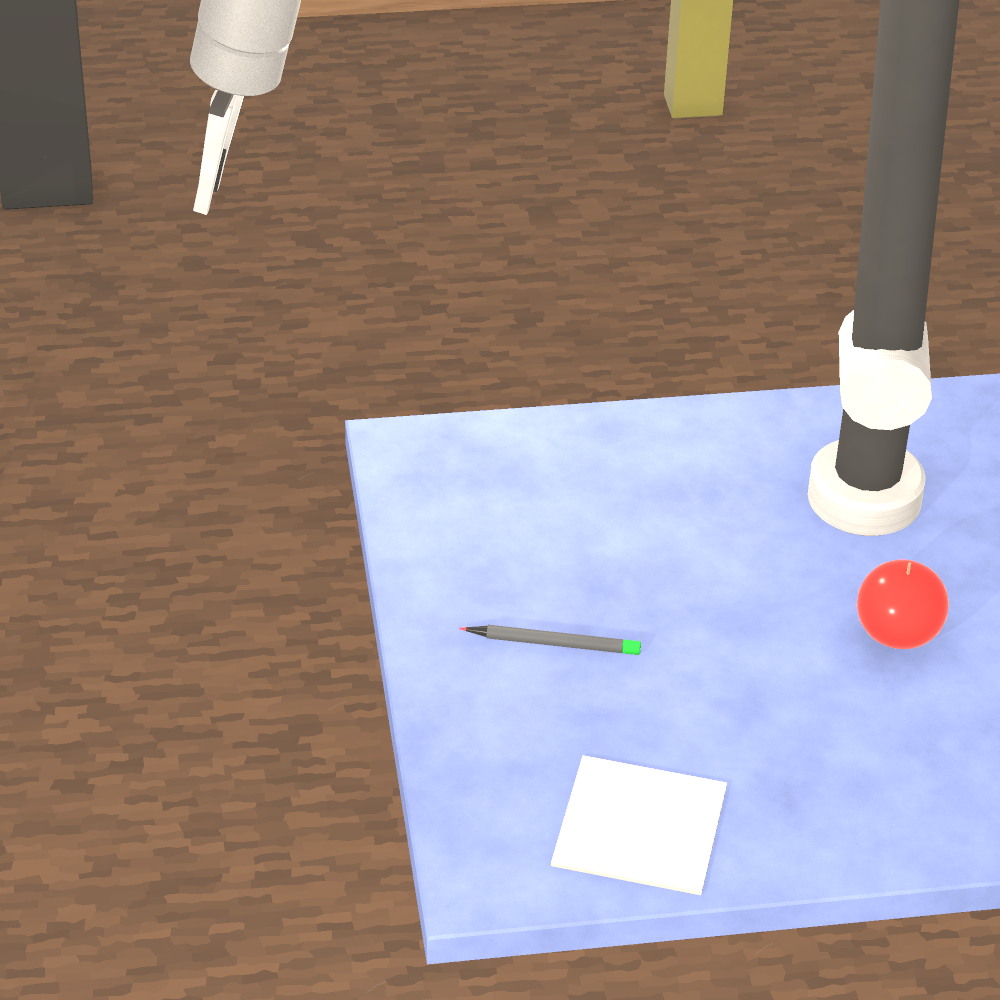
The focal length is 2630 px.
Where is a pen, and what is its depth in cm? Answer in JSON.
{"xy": [556, 639], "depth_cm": 204.5}
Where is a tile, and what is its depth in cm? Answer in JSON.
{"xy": [640, 825], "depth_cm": 190.8}
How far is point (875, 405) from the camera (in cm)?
207.7
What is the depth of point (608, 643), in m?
2.042
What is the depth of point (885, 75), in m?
1.906
